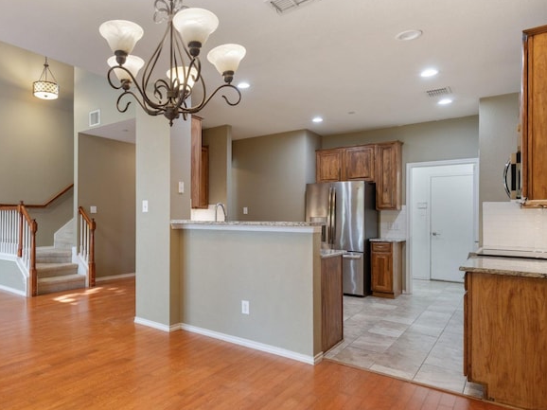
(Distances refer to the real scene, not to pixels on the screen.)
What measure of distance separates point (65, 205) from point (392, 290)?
6122 mm

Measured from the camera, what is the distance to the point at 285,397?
2.25 metres

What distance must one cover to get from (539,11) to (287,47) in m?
1.79

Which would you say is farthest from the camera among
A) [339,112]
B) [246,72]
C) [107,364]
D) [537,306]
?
[339,112]

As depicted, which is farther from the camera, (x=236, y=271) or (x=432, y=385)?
(x=236, y=271)

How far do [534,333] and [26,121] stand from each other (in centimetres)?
764

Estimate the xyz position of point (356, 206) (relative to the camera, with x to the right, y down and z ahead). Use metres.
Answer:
(1.24, 0.03, 5.31)

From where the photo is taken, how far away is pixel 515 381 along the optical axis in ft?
6.83

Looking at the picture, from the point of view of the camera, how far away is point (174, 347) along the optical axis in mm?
3134

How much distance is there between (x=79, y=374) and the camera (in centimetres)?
260

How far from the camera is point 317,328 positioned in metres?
2.83

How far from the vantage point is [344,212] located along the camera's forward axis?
5.41m

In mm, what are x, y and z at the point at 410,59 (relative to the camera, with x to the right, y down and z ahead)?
(1223, -1300, 3184)

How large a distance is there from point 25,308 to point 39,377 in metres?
2.45

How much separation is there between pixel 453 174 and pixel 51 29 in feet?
19.7

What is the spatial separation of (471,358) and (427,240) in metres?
4.60

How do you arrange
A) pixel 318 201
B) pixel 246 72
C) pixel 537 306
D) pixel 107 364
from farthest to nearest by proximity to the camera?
pixel 318 201
pixel 246 72
pixel 107 364
pixel 537 306

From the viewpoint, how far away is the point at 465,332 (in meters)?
2.28

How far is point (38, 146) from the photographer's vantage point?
6576 mm

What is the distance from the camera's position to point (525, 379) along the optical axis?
2.05 metres

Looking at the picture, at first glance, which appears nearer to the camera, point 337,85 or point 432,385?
point 432,385

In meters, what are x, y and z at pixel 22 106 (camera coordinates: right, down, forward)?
(-4.35, -1.70, 6.38)
